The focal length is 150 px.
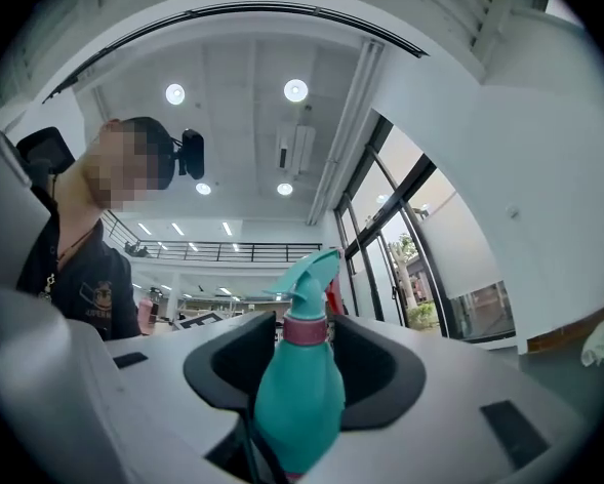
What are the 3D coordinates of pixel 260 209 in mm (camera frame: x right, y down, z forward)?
(-1462, -1148, 5359)

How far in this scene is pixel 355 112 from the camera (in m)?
2.589

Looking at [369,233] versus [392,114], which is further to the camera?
[369,233]

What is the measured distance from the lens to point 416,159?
1938 millimetres

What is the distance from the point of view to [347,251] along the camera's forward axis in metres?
4.256

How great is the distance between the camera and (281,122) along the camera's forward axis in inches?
122.67

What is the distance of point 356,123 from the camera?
9.201ft

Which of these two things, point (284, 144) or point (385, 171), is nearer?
point (385, 171)

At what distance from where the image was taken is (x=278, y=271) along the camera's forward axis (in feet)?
14.976

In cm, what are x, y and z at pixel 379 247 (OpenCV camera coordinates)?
(165.0, 12.4, 307.4)

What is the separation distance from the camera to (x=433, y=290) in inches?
68.34

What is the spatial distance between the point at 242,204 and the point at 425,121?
5.235m

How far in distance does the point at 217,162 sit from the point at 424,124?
4.692 metres

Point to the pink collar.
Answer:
(306, 330)

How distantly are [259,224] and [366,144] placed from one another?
4079 mm

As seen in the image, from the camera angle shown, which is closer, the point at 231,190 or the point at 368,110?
the point at 368,110

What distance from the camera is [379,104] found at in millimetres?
2106

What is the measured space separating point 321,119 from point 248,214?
153.83 inches
